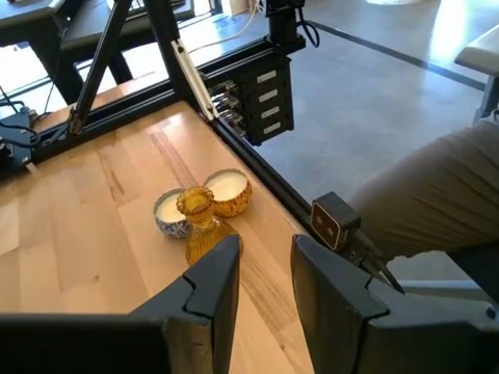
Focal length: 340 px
From the fingertips, the distance to the blue-patterned tin candle holder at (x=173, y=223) comes to 296 mm.
